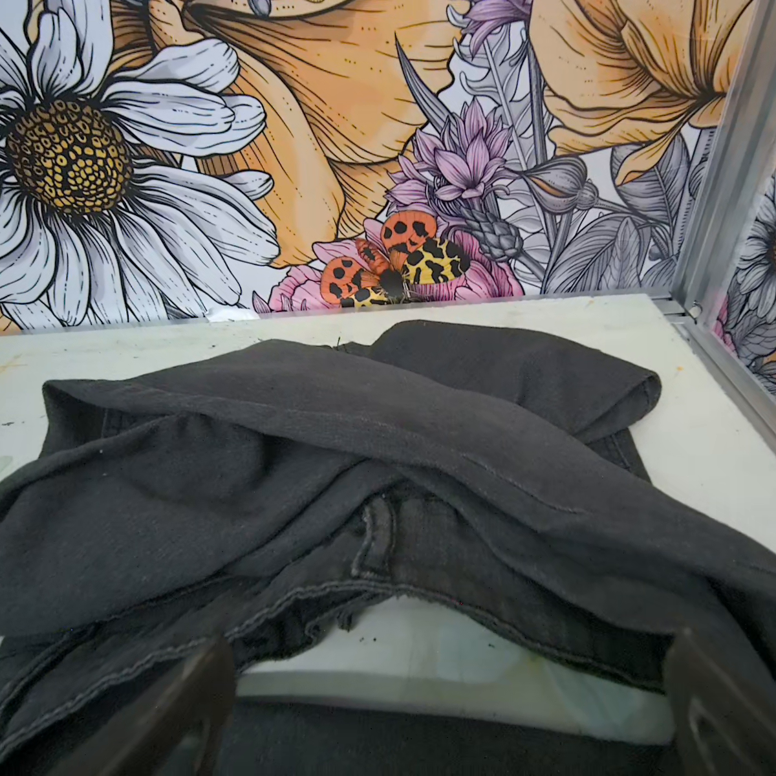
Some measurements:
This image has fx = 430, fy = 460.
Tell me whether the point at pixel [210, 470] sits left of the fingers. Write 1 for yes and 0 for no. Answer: 1
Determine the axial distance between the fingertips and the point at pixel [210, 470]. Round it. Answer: 12 centimetres
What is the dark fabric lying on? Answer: A pale, whitish tabletop
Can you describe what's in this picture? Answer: A crumpled dark garment with visible seams lies on a pale surface between two gripper fingers, in front of panels printed with large flowers and a butterfly.
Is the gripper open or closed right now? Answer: The gripper is open.
